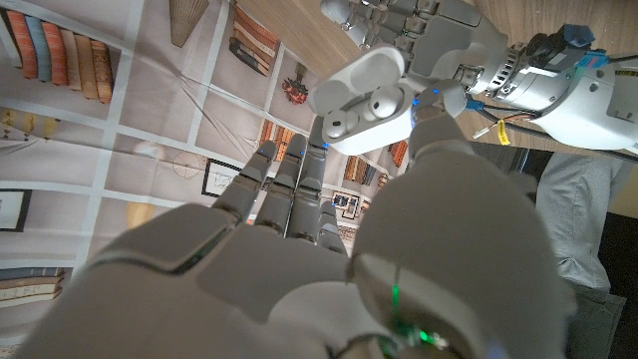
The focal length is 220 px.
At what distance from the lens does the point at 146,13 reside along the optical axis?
461mm

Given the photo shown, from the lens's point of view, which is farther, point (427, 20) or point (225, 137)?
point (225, 137)

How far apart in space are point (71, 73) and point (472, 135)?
993 millimetres

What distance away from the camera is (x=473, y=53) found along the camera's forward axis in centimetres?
24.4

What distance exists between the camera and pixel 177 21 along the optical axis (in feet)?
1.61

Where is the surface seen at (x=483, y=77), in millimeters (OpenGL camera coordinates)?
(178, 112, -245)

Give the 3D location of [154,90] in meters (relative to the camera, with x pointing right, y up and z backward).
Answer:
(-0.373, 0.198, -0.489)

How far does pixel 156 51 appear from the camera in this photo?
1.596 ft

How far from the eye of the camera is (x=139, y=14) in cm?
45.6

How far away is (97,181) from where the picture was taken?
468 mm

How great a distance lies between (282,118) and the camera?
0.70 metres

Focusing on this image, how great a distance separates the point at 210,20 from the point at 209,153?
29.2 centimetres

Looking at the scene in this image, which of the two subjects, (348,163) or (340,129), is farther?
(348,163)

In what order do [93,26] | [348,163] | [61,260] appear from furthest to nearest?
[348,163] → [61,260] → [93,26]

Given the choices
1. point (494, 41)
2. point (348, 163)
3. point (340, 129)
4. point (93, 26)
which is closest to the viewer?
point (340, 129)

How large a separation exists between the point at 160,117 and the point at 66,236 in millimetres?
305

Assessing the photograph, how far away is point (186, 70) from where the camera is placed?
52.7 centimetres

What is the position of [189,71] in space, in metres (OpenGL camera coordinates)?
(-0.318, 0.257, -0.531)

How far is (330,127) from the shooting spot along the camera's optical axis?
14.7 centimetres

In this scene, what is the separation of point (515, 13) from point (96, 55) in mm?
724

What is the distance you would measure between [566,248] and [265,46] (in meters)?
1.49

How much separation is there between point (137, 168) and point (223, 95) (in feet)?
0.84

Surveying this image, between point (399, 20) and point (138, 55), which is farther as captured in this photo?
point (138, 55)
